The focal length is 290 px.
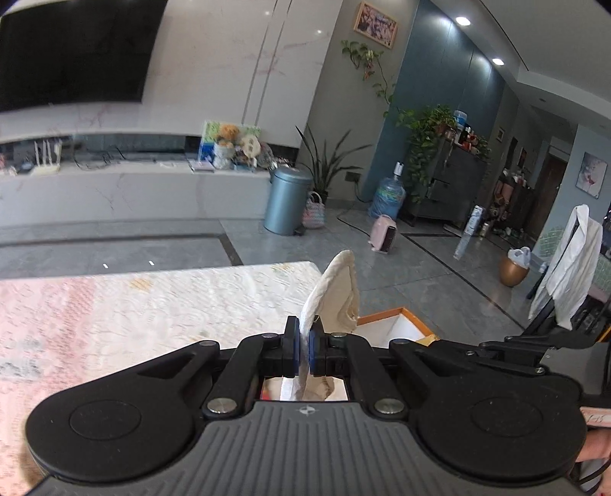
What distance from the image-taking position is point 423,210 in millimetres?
2743

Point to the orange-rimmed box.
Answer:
(401,315)

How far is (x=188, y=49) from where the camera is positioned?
1.278m

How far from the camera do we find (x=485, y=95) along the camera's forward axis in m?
2.658

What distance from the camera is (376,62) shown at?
1.919 metres

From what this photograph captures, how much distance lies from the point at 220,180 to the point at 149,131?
58.6cm

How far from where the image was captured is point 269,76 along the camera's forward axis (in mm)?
1641

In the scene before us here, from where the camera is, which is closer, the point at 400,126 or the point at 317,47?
the point at 317,47

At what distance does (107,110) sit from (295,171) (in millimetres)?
1271

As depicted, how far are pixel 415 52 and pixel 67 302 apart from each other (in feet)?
9.512

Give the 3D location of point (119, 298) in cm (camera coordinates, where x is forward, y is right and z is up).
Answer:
(44.0, -34.5, -7.9)

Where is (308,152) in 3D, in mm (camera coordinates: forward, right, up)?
(2113, 9, 795)

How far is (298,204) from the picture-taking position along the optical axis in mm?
1754

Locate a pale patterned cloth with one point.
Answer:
(153, 305)

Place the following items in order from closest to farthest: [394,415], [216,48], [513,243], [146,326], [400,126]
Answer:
[394,415] → [146,326] → [216,48] → [400,126] → [513,243]

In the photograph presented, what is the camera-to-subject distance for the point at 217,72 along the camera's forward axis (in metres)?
1.463

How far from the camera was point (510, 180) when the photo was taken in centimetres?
388.9

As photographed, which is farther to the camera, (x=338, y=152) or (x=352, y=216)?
(x=352, y=216)

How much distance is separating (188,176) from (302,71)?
3.569 feet
